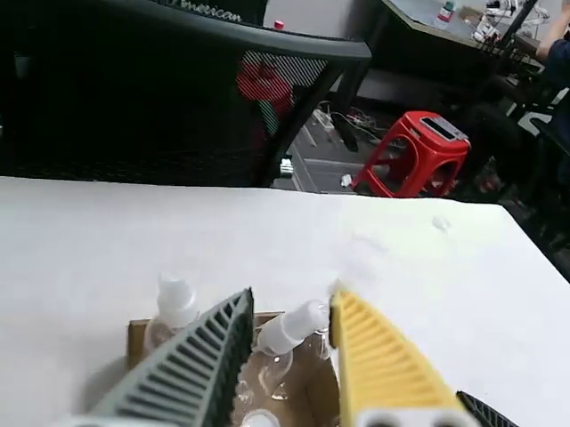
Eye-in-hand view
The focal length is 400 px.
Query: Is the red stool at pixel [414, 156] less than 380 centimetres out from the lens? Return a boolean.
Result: true
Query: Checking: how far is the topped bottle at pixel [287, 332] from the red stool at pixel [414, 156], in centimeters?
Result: 162.8
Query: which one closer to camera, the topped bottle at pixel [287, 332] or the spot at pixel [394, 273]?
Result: topped bottle at pixel [287, 332]
